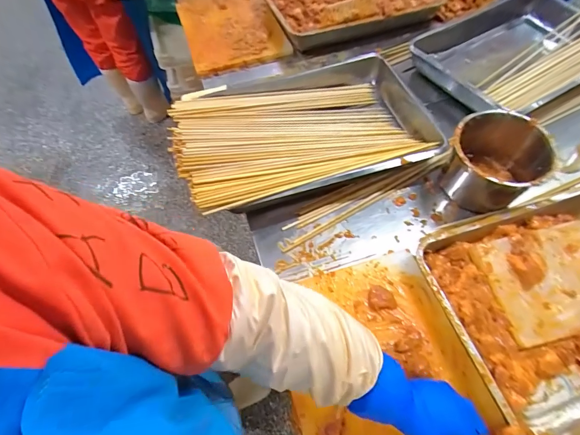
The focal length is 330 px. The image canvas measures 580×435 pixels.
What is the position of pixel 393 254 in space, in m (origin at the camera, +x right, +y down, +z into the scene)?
(0.188, 0.068, 0.606)

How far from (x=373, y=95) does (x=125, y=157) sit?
1460 mm

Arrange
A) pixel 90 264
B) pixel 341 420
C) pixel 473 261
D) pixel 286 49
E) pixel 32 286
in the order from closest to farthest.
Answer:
1. pixel 32 286
2. pixel 90 264
3. pixel 341 420
4. pixel 473 261
5. pixel 286 49

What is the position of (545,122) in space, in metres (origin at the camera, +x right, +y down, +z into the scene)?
(0.598, -0.223, 0.775)

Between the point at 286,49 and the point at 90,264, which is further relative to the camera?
the point at 286,49

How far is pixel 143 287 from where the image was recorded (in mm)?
224

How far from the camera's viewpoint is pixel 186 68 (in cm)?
140.0

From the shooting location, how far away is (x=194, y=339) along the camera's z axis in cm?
25.3

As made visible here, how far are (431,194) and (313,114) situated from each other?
1.037 ft

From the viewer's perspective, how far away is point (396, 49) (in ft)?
3.117

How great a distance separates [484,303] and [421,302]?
97mm

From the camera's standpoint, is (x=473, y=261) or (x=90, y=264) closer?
(x=90, y=264)

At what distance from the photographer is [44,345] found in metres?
0.157

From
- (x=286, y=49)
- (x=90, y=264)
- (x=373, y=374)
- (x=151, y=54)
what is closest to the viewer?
(x=90, y=264)

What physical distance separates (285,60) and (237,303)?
0.831 metres

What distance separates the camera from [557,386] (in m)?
0.502

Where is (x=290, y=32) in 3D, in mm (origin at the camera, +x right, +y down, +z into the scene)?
(1, -507, 906)

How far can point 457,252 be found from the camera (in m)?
0.585

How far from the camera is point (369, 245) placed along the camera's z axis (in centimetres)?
64.1

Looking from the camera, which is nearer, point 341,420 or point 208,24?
point 341,420

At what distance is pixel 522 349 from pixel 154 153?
5.722 ft

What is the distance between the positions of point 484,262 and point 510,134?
0.264 metres

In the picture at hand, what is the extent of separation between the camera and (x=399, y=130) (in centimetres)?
76.5
